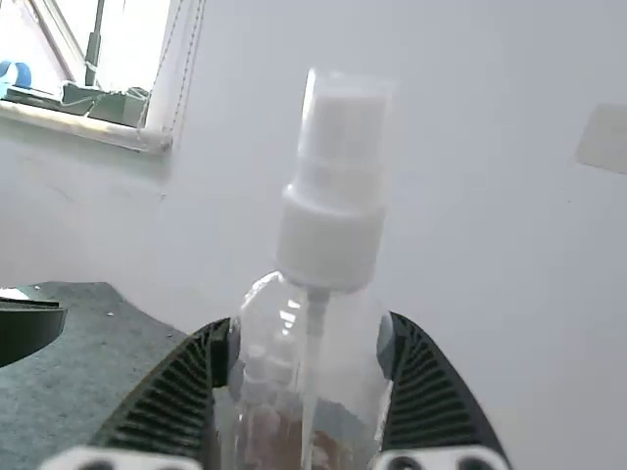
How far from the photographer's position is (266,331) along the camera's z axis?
0.338ft

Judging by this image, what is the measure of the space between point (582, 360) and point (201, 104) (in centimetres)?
57.2

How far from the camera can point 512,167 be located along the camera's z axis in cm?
45.4

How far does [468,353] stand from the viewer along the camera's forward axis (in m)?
0.48

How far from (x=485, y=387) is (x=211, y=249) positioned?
0.40 meters

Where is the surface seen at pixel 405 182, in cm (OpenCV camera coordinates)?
(9.5, -6.1, 50.8)

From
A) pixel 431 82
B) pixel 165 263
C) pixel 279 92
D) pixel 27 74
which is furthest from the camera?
pixel 27 74

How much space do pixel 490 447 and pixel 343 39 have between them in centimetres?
53.6

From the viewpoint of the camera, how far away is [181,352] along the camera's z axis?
103 millimetres

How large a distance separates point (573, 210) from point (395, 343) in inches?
15.46

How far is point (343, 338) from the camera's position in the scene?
99mm

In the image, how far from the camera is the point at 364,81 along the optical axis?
52.5 centimetres

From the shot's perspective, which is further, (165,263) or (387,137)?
(165,263)

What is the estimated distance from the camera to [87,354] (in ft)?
1.78

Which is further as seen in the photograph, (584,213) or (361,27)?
(361,27)

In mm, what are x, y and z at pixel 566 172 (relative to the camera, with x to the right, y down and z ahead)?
(238, -62, 432)

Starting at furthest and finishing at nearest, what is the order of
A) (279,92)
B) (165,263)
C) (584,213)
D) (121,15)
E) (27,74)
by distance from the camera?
1. (27,74)
2. (121,15)
3. (165,263)
4. (279,92)
5. (584,213)

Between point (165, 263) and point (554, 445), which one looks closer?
point (554, 445)

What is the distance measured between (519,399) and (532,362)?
0.134 feet

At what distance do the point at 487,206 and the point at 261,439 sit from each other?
416 millimetres

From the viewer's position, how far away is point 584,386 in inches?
16.94

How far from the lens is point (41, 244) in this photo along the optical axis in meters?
0.84

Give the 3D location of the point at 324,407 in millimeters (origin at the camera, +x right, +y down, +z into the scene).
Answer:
(0, 40, 103)
